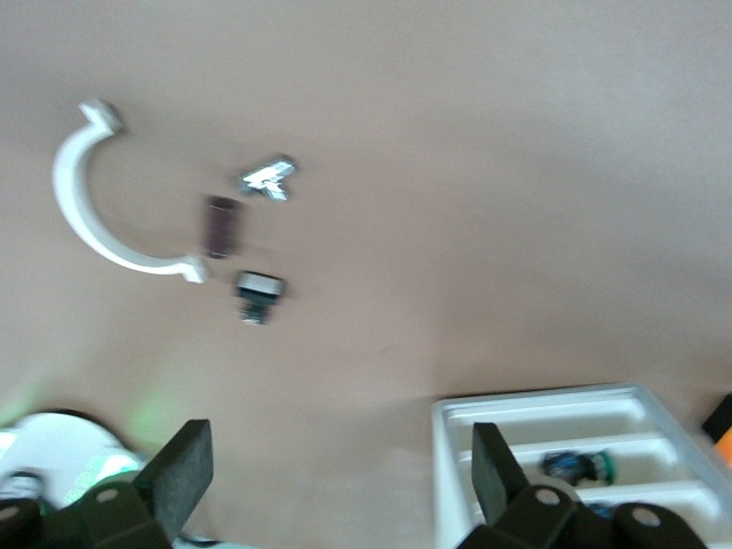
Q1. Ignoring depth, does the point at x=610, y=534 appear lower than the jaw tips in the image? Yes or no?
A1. Yes

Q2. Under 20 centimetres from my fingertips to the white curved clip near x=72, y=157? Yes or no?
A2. No

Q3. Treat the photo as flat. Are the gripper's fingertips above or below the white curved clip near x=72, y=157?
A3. Below

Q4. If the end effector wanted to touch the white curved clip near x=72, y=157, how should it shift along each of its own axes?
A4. 28.1 centimetres to the left, then 15.8 centimetres up, then 28.0 centimetres forward

